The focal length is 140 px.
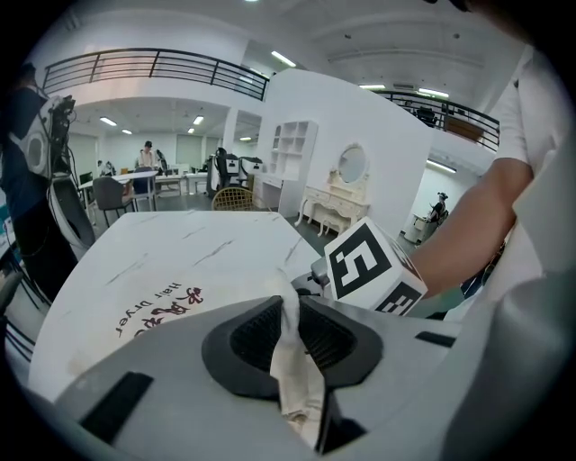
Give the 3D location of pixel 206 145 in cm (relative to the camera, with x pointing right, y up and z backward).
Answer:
(-348.6, 355.1, -467.0)

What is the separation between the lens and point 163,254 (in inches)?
10.47

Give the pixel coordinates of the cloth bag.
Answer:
(157, 311)

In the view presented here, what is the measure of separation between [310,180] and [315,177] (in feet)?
0.45

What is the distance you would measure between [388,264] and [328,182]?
2.44 metres

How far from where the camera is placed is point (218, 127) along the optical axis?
4276 millimetres

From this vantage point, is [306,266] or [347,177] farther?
[347,177]

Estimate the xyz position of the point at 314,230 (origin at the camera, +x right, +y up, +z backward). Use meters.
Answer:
(0.466, -0.024, -2.497)

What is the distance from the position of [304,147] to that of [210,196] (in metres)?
2.55

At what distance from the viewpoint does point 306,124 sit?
7.213ft

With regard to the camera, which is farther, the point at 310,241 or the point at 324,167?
the point at 324,167

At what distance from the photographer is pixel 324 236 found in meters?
2.38

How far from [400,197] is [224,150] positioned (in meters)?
2.98

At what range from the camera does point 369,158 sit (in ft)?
6.00

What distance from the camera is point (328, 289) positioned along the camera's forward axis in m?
0.13

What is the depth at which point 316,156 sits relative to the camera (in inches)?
97.14

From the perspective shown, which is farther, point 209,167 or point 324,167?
point 209,167

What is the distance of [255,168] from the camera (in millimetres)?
3314
